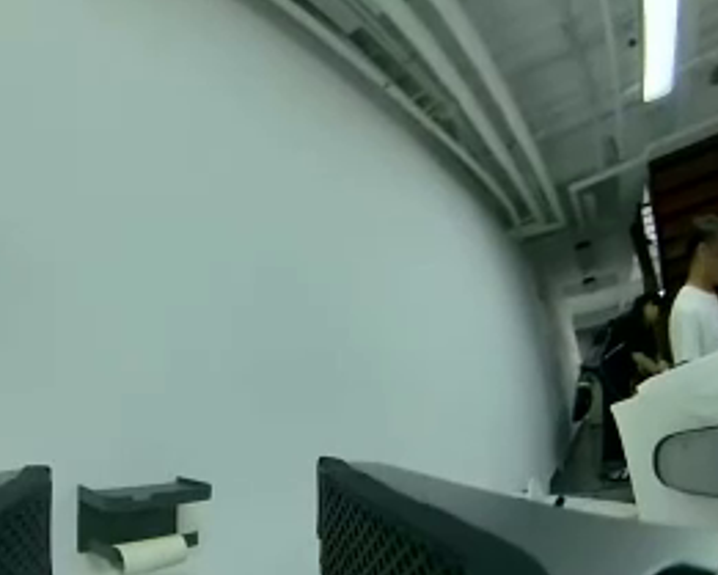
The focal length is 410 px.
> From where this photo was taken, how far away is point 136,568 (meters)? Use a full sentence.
From where the picture was taken, point 136,568 is about 0.40 meters away.
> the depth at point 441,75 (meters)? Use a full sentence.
In this image, the depth of point 441,75 is roughly 1.83 meters.
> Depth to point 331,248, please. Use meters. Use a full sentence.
As far as I can tell, point 331,248 is 1.18 meters from the camera.
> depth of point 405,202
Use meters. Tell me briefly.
The camera depth at point 405,202 is 1.82 meters.
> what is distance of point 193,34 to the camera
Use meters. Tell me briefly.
From the lens, point 193,34 is about 0.92 meters away.
